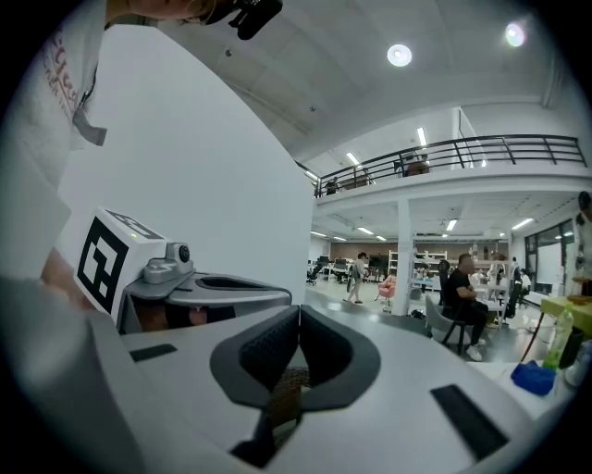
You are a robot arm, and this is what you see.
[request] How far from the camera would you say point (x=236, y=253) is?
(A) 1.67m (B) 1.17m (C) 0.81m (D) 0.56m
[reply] (B) 1.17m
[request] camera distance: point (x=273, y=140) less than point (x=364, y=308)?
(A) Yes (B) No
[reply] (A) Yes
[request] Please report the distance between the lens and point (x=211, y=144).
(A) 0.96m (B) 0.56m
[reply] (A) 0.96m
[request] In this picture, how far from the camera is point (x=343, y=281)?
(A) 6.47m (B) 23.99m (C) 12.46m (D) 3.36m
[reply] (A) 6.47m
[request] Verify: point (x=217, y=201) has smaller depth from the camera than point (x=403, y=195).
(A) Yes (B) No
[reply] (A) Yes
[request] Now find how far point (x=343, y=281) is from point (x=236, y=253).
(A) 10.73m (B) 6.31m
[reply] (B) 6.31m
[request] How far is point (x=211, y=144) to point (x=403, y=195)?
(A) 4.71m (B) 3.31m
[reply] (B) 3.31m
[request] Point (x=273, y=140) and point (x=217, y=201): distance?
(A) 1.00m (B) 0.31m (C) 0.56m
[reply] (A) 1.00m
